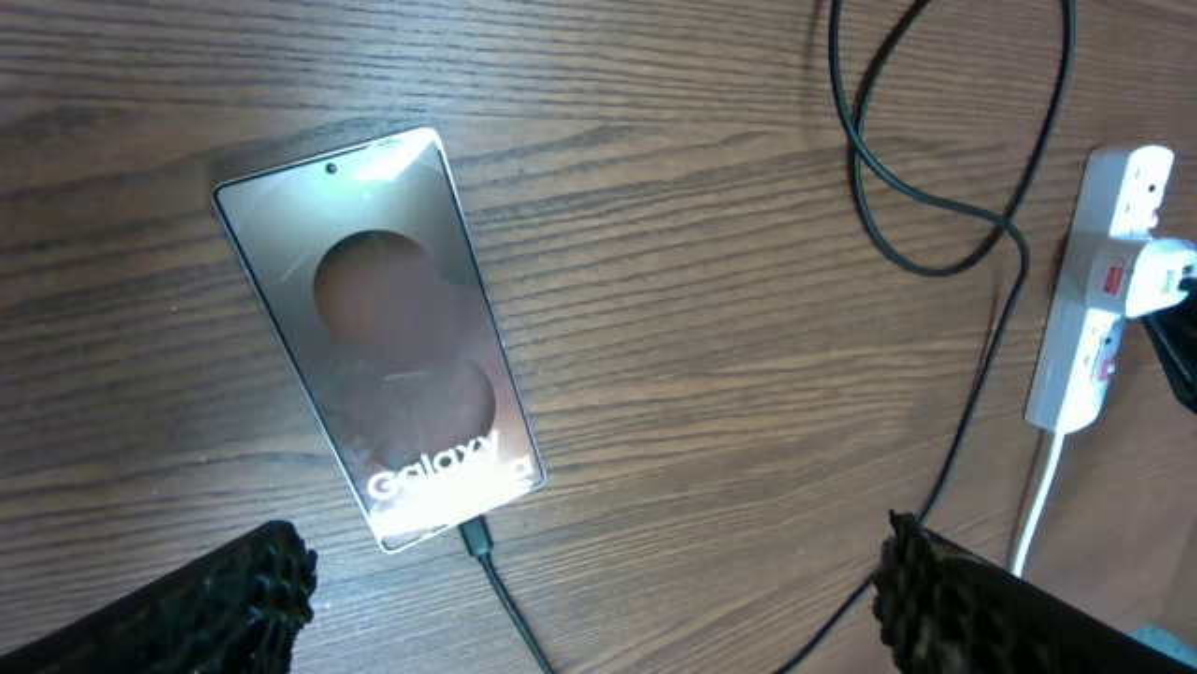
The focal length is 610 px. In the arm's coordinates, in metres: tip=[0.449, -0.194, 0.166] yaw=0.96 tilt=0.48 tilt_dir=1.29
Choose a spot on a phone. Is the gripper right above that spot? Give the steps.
Phone: pixel (343, 221)
Where the gripper would land: (411, 305)
Gap right in the picture ≈ -0.022 m
Gap up in the picture ≈ 0.033 m
Picture right, in the arm's axes = (cos(yaw), sin(yaw)) = (cos(0.96), sin(0.96)) = (0.574, 0.819)
Picture up, in the arm's axes = (-sin(yaw), cos(yaw)) = (-0.819, 0.574)
Move = gap right * picture right + gap up * picture up = -0.022 * (0.574, 0.819) + 0.033 * (-0.819, 0.574) = (-0.040, 0.001) m
Goal = tip + move = (0.449, -0.194) + (-0.040, 0.001) = (0.409, -0.193) m
Distance to move = sqrt((-0.040)^2 + 0.001^2) = 0.040 m
Lined up (within 0.02 m)? 0.040 >= 0.02, so no
